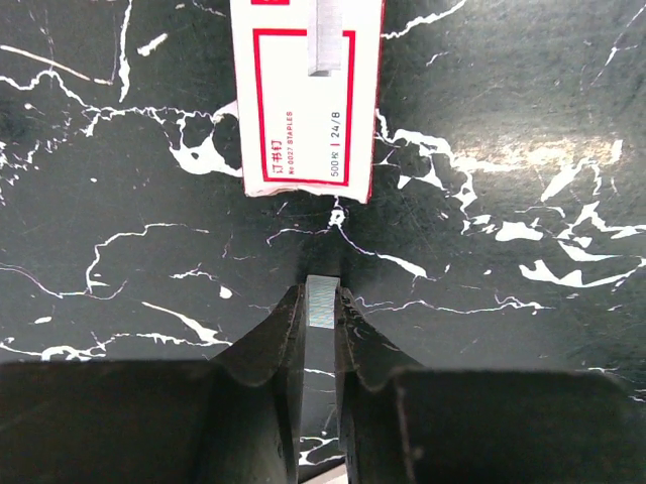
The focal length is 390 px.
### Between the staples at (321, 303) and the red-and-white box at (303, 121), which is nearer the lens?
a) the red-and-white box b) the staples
a

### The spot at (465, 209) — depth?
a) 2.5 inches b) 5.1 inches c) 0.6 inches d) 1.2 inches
b

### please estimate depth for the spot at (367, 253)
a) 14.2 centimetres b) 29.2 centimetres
a

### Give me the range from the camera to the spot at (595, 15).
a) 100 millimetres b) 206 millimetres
a

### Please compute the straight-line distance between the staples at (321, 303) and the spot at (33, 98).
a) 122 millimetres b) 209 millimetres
a

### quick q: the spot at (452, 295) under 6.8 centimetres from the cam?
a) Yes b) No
b

